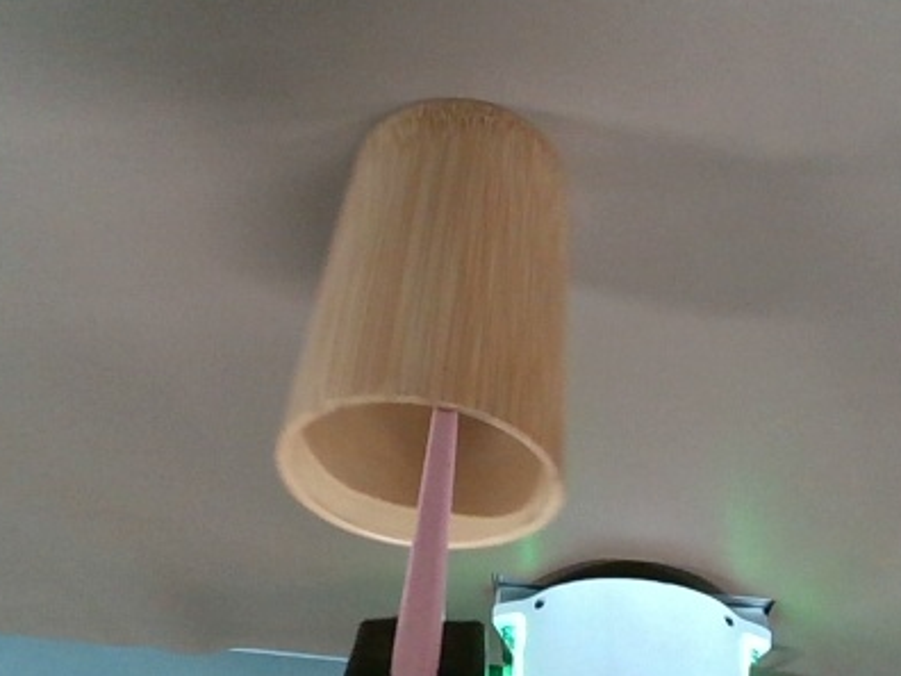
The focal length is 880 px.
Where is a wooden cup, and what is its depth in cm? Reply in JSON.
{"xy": [442, 292], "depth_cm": 24.1}
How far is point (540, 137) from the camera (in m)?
0.305
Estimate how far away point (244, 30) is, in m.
0.286
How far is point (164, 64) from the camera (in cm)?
30.0
